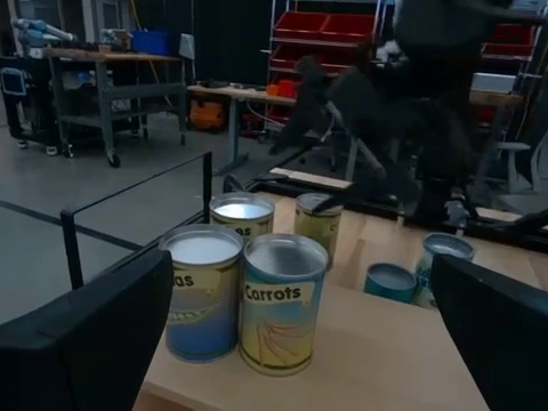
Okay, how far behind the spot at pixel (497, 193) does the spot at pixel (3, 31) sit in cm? 203 cm.
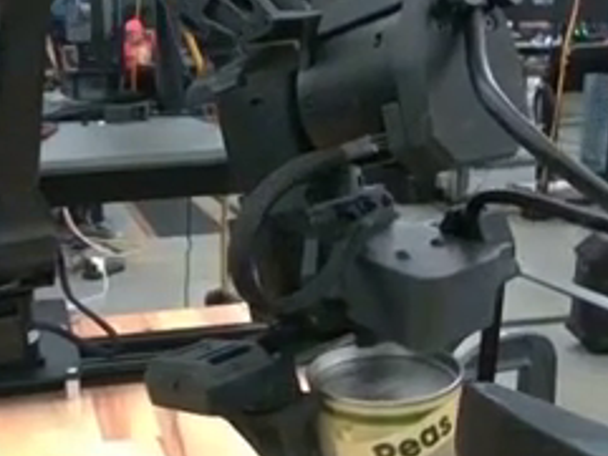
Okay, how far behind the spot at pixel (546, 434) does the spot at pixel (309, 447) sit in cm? 27 cm.
